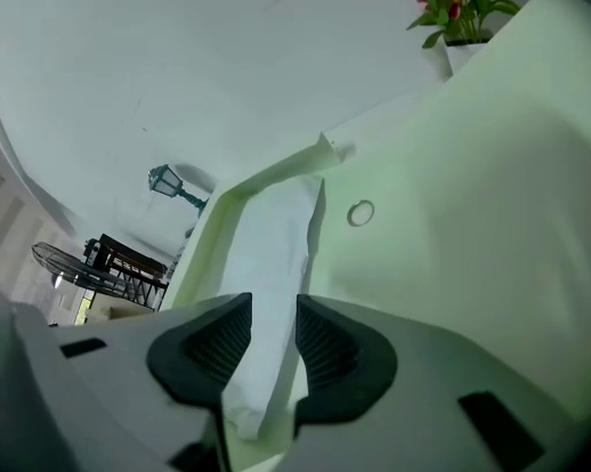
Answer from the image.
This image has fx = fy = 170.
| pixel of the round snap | column 362, row 214 |
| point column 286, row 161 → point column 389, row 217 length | 0.133 meters |
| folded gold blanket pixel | Not in frame |
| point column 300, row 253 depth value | 0.175 meters |
